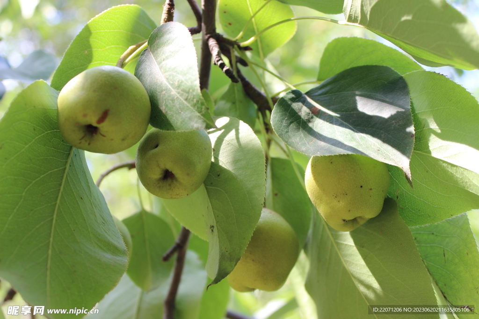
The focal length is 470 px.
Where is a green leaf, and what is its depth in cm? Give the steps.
Position in the image: (226, 196)
Edge pixels: (212, 283), (240, 121)
Size in the image = sqrt((240 - 212)^2 + (283 - 121)^2) = 164 px
Actual size: about 8.9 cm
Depth = focal length * actual size / size in the image = 470 * 8.9 / 164 = 25.5 cm
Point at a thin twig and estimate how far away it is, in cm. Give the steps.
Position in the image: (220, 60)
Edge pixels: (207, 38), (235, 82)
Size in the image = sqrt((235 - 207)^2 + (82 - 38)^2) = 52 px
Actual size: about 3.1 cm
Depth = focal length * actual size / size in the image = 470 * 3.1 / 52 = 28.0 cm
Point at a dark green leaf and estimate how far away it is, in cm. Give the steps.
Position in the image: (355, 119)
Edge pixels: (271, 117), (411, 116)
Size in the image = sqrt((411 - 271)^2 + (117 - 116)^2) = 140 px
Actual size: about 7.5 cm
Depth = focal length * actual size / size in the image = 470 * 7.5 / 140 = 25.2 cm
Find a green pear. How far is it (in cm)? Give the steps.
Position in the image: (104, 110)
Edge pixels: (58, 117), (148, 102)
Size in the image = sqrt((148 - 58)^2 + (117 - 102)^2) = 91 px
Actual size: about 4.4 cm
Depth = focal length * actual size / size in the image = 470 * 4.4 / 91 = 22.7 cm
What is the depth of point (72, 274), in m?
0.25
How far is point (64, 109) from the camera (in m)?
0.23
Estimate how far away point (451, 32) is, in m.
0.22
